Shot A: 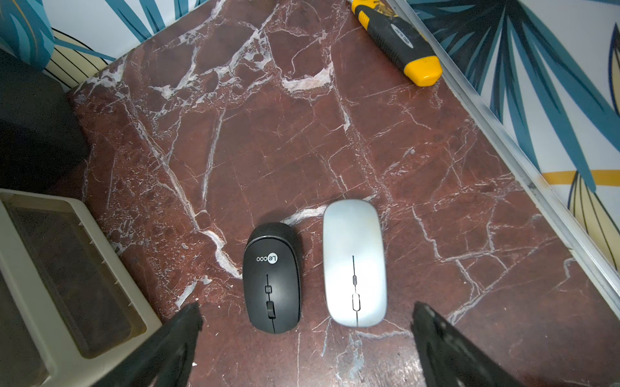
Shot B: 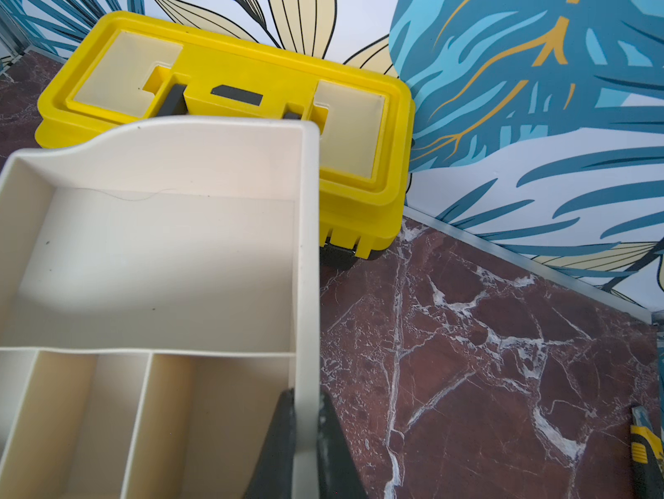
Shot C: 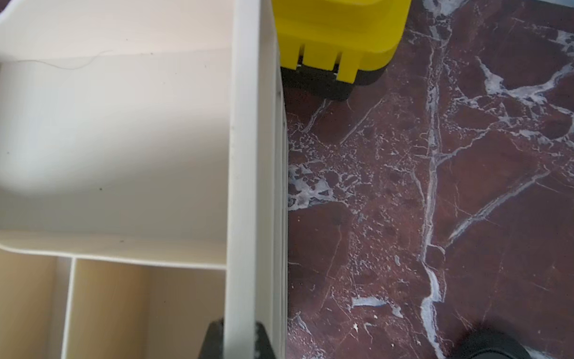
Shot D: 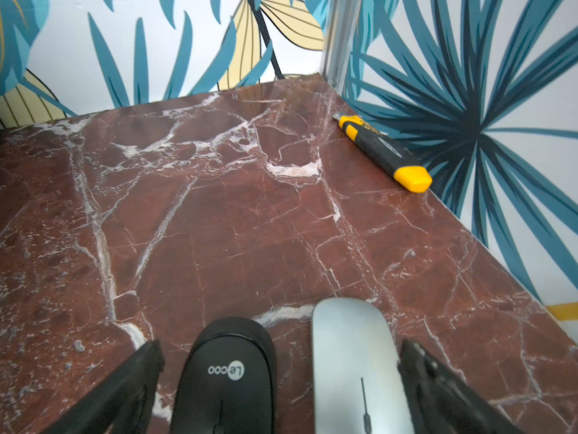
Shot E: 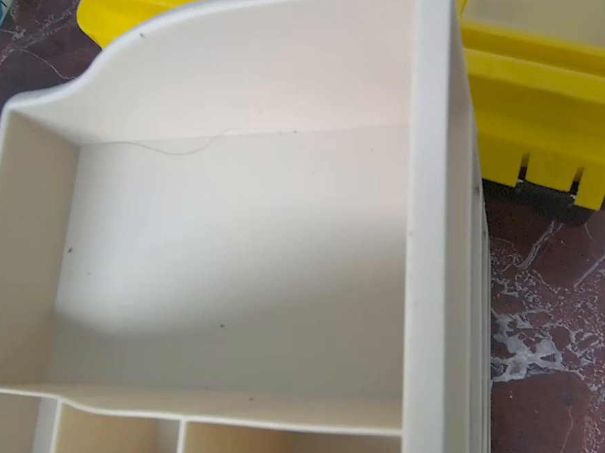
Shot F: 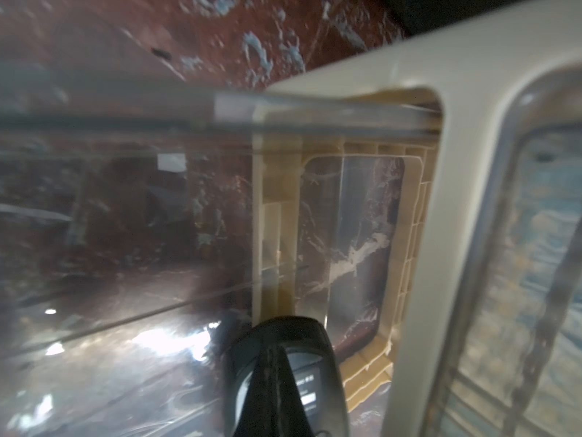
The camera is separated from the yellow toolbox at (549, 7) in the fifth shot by 19.8 cm.
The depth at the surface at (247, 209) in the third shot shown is 8.4 cm.
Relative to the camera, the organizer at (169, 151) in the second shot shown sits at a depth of 13.6 cm.
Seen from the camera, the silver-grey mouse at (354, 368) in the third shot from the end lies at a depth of 15.5 cm.
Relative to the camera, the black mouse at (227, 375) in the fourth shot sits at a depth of 14.1 cm.
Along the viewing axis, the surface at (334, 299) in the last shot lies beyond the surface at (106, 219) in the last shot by 9.8 cm.
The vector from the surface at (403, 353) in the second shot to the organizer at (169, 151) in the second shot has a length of 35.3 cm.
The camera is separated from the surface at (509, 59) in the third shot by 38.0 cm.
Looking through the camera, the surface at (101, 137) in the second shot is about 12.8 cm away.
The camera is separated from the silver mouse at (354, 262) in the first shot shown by 20.0 cm.
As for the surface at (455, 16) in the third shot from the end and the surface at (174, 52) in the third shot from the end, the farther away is the surface at (174, 52) in the third shot from the end.
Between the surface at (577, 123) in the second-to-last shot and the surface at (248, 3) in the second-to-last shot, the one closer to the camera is the surface at (248, 3) in the second-to-last shot.
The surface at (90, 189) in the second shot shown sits 15.1 cm from the camera.
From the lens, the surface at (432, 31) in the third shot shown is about 38.4 cm away.
